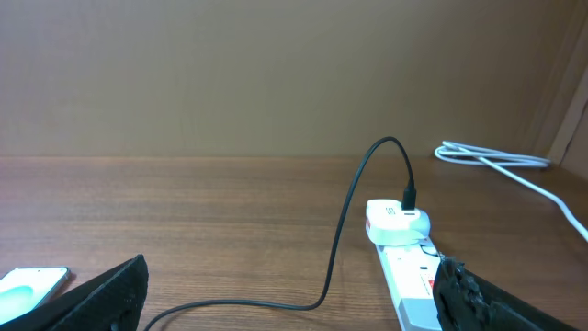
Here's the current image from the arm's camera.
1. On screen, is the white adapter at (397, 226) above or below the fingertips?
above
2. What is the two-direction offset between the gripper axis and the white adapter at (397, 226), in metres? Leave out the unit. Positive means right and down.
(0.116, 0.128)
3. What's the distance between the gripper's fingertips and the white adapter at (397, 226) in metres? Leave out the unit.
0.265
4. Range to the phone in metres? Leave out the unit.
0.311
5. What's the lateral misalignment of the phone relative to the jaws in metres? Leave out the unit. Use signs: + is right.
-0.277
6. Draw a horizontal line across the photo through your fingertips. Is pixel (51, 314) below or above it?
below
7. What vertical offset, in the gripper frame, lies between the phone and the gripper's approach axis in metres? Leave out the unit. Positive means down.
0.173
